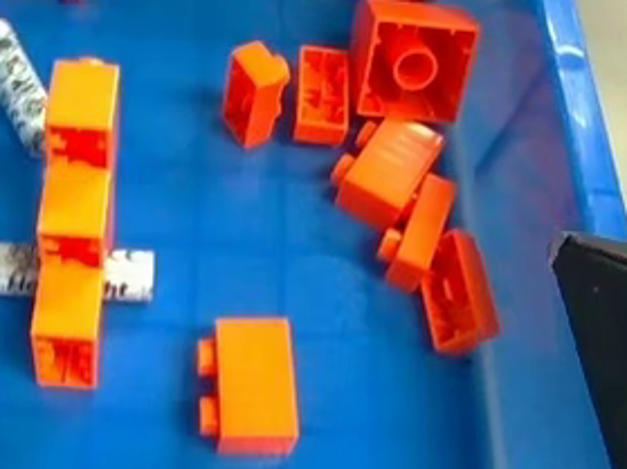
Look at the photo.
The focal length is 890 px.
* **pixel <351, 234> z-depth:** 0.251 meters
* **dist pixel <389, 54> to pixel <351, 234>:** 0.052 meters
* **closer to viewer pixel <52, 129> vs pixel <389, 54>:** pixel <52, 129>
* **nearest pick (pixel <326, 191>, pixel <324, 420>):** pixel <324, 420>
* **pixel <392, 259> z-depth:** 0.242 meters
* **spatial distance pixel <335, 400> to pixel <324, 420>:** 0.006 meters
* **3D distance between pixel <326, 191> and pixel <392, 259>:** 0.029 meters
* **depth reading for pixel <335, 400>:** 0.226 meters
